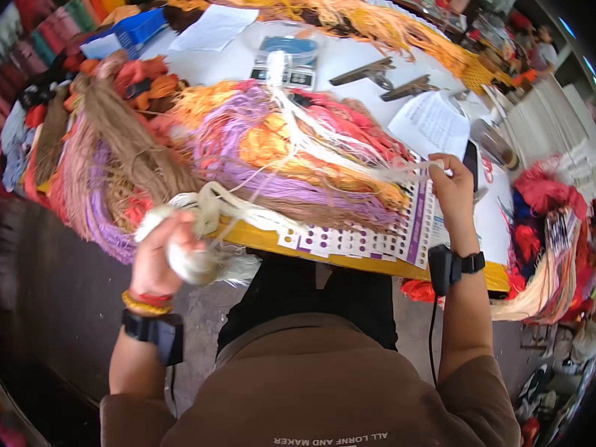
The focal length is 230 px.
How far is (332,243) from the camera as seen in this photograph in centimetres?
38.1

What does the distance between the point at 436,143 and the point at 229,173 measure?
0.502 meters

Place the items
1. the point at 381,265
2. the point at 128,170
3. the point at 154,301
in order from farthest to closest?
the point at 381,265, the point at 128,170, the point at 154,301

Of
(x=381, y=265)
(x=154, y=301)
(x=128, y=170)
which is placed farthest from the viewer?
(x=381, y=265)

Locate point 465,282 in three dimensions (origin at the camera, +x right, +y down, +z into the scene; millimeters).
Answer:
(234, 80, 247)

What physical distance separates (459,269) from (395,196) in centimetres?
19.3

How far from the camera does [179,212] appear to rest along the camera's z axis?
237 mm

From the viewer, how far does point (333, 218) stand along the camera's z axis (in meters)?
0.385

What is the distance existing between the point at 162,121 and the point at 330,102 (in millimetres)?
359

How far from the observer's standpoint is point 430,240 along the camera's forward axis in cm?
41.2

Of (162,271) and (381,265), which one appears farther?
(381,265)

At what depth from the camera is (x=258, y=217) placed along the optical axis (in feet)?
1.223

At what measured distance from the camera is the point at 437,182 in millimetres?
272

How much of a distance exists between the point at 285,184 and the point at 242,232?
0.108m

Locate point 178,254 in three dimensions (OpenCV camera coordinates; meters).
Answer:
(-0.140, 0.036, 0.242)

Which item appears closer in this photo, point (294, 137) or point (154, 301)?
point (154, 301)

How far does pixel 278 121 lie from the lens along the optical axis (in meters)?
0.376

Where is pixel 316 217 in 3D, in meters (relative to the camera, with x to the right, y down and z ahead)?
(0.031, -0.011, 0.380)

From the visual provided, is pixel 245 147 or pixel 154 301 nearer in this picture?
pixel 154 301

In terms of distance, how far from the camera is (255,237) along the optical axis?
371 millimetres

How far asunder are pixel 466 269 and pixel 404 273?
0.146 meters

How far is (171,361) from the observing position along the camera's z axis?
0.213 metres

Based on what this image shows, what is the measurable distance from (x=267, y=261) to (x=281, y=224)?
234 mm
